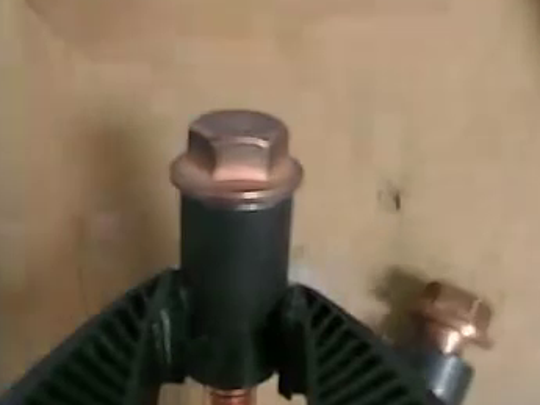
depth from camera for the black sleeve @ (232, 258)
116mm

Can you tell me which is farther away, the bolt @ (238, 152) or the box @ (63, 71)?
The box

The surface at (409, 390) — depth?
99mm

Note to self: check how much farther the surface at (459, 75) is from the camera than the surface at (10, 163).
45mm

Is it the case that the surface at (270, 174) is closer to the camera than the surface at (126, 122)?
Yes

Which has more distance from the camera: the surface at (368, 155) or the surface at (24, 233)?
The surface at (368, 155)

